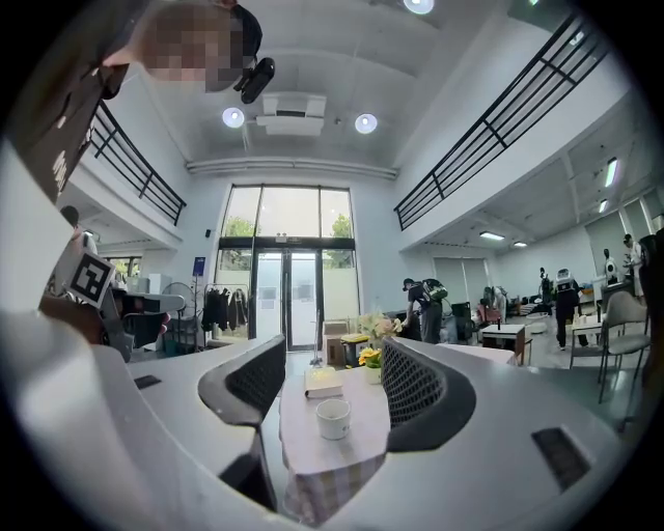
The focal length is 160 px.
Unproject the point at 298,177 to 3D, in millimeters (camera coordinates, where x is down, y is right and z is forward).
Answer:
(-2304, -938, 3945)

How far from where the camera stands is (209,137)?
9.888ft

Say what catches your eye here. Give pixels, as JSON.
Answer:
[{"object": "cup", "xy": [333, 419]}]

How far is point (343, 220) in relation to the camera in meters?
4.197

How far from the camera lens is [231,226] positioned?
3.536 m

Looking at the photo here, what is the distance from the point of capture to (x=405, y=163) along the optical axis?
3616 mm

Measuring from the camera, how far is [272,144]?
12.385 ft

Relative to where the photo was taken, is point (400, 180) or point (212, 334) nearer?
point (212, 334)

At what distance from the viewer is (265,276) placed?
3421 millimetres

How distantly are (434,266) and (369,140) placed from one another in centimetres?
408.2

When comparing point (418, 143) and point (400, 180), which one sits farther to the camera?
point (400, 180)

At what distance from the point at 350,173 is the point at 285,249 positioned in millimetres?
2858

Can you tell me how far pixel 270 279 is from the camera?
3.427 m

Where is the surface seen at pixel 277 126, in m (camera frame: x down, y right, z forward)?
(-3.162, -1.277, 2.852)

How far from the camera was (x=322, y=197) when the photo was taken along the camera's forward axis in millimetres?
4279

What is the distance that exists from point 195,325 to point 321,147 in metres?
5.438

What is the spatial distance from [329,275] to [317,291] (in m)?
0.485

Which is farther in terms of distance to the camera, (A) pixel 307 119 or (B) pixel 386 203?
(B) pixel 386 203
